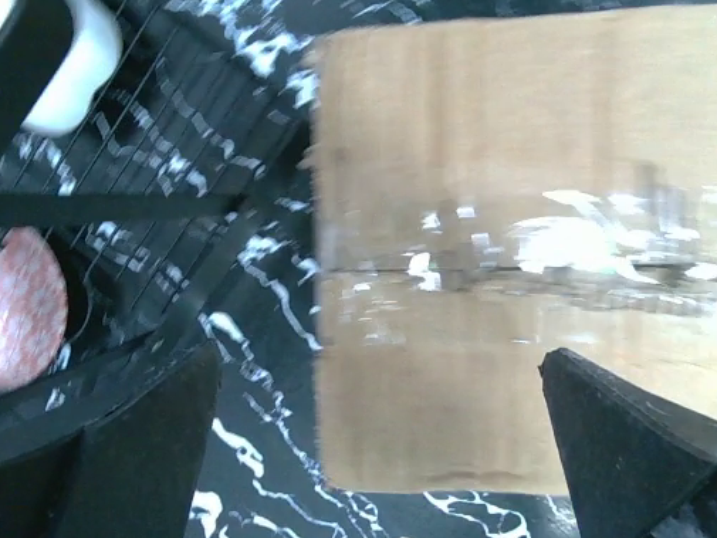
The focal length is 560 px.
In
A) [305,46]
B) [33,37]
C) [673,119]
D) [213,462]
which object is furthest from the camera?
[213,462]

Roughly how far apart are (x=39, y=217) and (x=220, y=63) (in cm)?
23.2

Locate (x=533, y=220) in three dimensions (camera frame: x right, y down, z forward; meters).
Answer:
(0.052, -0.014, 0.163)

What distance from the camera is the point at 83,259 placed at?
1.260 feet

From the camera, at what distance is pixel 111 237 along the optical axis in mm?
380

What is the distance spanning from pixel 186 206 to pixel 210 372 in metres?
0.121

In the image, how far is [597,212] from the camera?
0.159 meters

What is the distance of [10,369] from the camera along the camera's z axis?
342 mm

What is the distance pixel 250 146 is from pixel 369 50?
0.206m

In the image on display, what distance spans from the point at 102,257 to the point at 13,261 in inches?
2.24

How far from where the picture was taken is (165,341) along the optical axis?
1.083 feet

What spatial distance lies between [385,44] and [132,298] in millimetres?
283

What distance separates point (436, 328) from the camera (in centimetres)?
17.1

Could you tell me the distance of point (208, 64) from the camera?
1.175 feet

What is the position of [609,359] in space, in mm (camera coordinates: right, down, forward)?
(76, 28, 163)

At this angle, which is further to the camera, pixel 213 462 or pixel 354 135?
pixel 213 462

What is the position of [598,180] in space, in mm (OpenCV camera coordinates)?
(70, -26, 158)

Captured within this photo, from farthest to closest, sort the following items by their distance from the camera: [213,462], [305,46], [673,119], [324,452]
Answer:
[213,462]
[305,46]
[324,452]
[673,119]

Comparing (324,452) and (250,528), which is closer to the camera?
(324,452)

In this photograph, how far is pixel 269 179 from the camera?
0.358m

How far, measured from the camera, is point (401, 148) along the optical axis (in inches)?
6.59

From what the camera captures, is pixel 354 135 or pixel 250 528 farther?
pixel 250 528

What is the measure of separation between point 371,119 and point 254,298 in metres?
0.222
